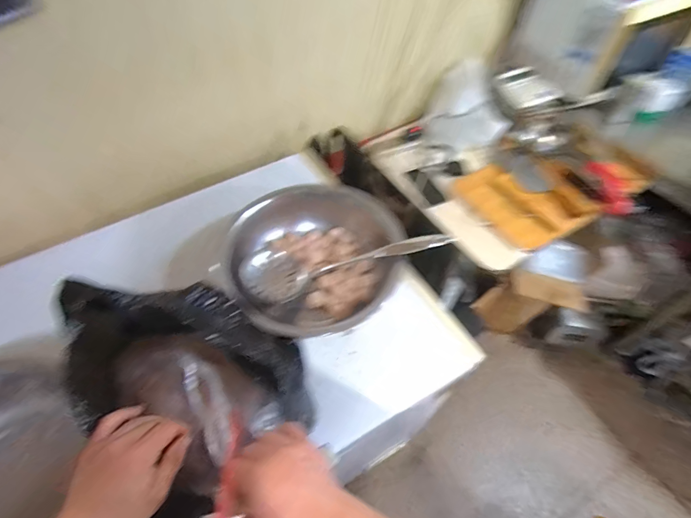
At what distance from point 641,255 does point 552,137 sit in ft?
1.846

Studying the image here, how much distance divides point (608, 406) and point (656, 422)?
0.157 meters

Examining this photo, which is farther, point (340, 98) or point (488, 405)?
point (488, 405)

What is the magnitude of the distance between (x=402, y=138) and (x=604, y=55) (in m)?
0.578

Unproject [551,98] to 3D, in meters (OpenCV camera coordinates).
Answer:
(0.630, -0.488, 1.144)

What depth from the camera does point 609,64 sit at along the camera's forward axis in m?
1.040

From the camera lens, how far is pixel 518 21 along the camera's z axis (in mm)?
1208

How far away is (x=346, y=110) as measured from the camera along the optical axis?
1189 millimetres

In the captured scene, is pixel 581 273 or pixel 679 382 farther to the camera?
pixel 679 382

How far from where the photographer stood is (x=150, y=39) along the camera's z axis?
0.735 m

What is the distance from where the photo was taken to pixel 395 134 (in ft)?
3.918

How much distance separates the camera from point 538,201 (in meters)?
1.018

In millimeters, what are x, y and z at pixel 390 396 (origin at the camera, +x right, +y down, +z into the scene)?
(73, 229, 595)

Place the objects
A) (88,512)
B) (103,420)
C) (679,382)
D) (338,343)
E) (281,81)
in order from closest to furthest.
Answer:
1. (88,512)
2. (103,420)
3. (338,343)
4. (281,81)
5. (679,382)

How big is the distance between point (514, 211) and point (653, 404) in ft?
3.679

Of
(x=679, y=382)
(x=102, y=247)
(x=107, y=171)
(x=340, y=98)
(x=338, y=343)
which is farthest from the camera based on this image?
(x=679, y=382)

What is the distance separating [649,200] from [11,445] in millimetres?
1647

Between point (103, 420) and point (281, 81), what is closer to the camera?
point (103, 420)

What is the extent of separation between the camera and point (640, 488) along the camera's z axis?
1.270m

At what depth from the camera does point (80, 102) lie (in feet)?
2.491

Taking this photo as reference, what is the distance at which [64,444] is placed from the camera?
1.800 ft

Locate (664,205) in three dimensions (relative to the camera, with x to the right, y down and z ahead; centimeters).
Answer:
(97.9, -16.0, 114.3)

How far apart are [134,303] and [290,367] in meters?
0.205
